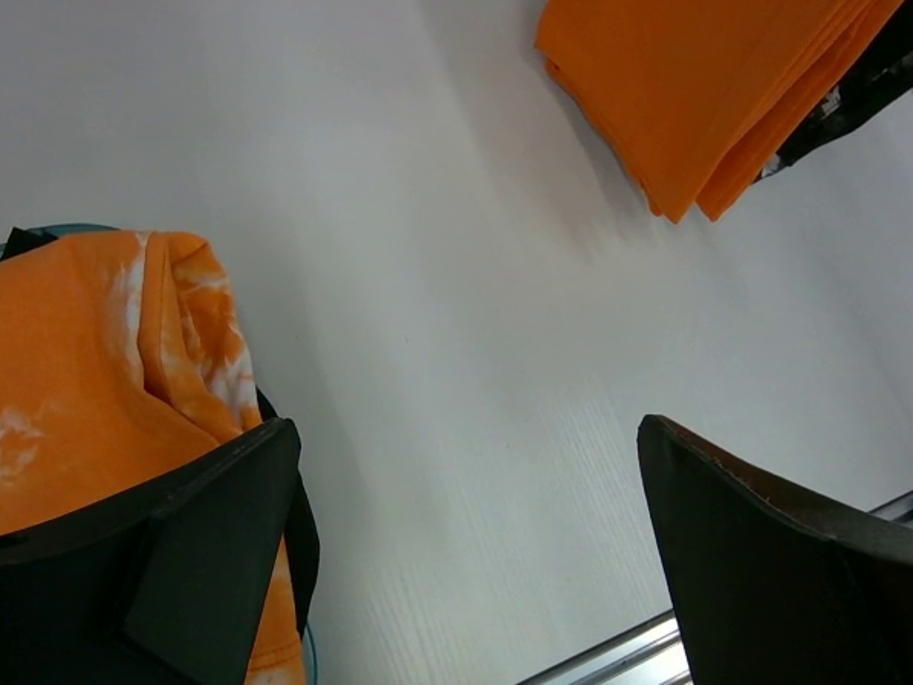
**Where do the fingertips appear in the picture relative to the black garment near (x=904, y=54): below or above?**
Below

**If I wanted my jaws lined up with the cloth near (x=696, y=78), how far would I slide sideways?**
Right by 15.3 centimeters

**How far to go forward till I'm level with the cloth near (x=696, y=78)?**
Roughly 31.8 centimeters

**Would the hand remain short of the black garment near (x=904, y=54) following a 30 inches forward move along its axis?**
No

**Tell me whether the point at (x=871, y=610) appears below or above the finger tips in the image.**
Below

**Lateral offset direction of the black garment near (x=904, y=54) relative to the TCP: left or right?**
Right

